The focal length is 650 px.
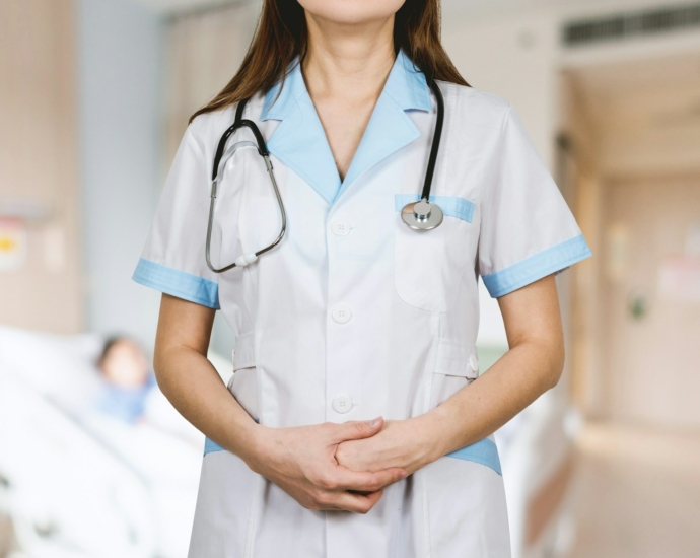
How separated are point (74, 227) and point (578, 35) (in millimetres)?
2889

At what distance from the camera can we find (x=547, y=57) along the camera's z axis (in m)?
3.61

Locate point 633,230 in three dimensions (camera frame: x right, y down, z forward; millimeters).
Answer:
(2626, -446, 5992)

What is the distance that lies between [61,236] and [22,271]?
0.25 metres

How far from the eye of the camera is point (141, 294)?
3635 millimetres

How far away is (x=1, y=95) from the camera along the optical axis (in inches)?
110

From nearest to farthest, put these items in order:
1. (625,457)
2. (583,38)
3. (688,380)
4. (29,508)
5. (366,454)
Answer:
1. (366,454)
2. (29,508)
3. (583,38)
4. (625,457)
5. (688,380)

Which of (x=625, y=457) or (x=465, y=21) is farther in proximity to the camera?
(x=625, y=457)

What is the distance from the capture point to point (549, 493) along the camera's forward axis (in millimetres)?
2439

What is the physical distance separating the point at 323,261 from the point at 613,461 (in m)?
4.31

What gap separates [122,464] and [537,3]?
3069 mm

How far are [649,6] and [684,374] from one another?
11.5ft

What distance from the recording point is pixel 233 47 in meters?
3.57

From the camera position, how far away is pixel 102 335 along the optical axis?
325 cm

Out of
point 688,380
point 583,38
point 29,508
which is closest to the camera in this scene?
point 29,508

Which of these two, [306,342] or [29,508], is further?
[29,508]

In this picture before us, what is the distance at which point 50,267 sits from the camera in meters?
3.06

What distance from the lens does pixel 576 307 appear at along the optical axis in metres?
5.04

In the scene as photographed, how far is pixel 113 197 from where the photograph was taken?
3.47 metres

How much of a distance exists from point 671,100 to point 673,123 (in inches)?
32.8

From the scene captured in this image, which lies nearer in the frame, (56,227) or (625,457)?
(56,227)

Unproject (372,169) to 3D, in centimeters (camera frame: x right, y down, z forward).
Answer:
(3, -12, 72)

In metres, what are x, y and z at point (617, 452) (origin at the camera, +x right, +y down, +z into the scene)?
(1.92, 1.25, 4.65)
